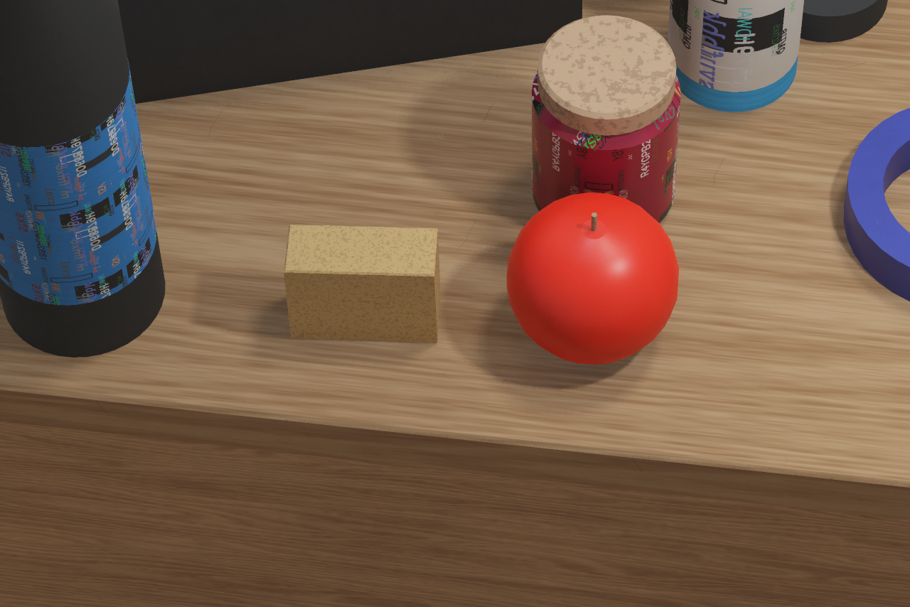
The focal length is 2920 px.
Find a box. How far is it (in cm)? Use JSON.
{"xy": [362, 283], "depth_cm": 130.5}
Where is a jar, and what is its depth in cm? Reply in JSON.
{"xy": [606, 114], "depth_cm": 129.6}
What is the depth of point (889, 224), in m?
1.34
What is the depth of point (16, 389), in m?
1.33
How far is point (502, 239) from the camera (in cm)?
137.5
